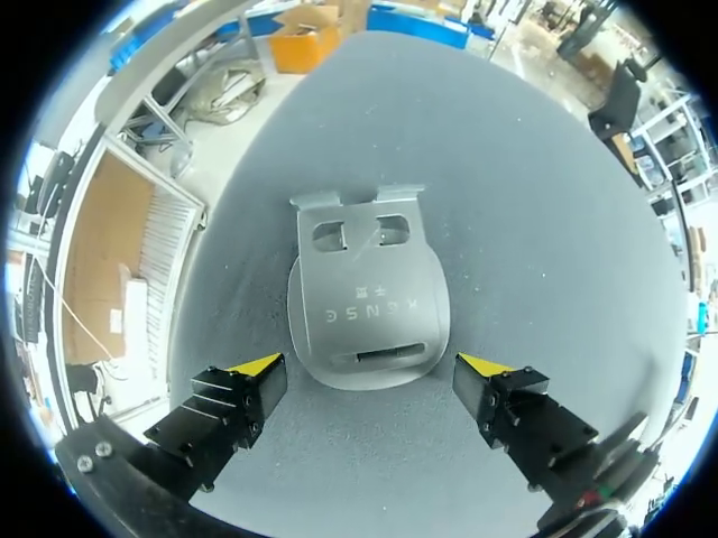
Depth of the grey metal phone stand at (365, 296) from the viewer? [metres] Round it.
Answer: about 0.10 m
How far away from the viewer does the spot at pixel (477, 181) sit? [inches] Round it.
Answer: about 5 in
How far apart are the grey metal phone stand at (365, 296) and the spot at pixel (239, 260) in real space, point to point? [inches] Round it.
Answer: about 3 in
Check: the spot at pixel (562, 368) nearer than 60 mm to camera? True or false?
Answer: false
